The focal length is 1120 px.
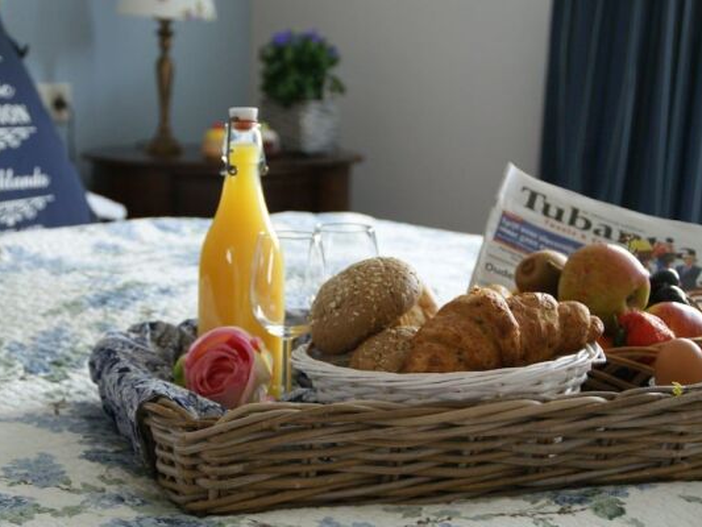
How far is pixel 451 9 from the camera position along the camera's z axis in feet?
10.9

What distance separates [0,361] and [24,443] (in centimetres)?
30

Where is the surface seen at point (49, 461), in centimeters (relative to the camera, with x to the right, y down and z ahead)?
(-25, 17, 93)

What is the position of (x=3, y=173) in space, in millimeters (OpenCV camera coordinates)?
(-637, -165, 2035)

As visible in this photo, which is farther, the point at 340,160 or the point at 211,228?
the point at 340,160

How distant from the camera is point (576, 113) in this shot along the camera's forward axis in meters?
2.93

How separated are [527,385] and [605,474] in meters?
0.10

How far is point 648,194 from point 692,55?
35 cm

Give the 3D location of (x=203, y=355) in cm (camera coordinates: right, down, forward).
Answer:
(-13, 8, 98)

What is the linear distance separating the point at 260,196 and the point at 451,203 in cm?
231

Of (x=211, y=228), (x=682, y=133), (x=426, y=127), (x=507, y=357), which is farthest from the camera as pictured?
(x=426, y=127)

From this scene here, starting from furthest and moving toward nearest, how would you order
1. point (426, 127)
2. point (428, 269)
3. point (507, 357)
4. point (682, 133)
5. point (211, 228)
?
point (426, 127) → point (682, 133) → point (428, 269) → point (211, 228) → point (507, 357)

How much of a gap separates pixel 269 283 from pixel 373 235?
0.12 meters

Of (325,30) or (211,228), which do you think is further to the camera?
(325,30)

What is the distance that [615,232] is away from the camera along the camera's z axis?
1247 millimetres

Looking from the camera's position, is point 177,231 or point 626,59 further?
point 626,59

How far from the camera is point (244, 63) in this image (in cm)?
374

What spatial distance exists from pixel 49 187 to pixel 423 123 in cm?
157

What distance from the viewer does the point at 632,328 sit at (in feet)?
3.22

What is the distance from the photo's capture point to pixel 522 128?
10.5 feet

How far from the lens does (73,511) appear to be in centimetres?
82

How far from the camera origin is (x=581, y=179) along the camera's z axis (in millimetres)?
2930

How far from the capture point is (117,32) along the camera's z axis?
10.7 feet
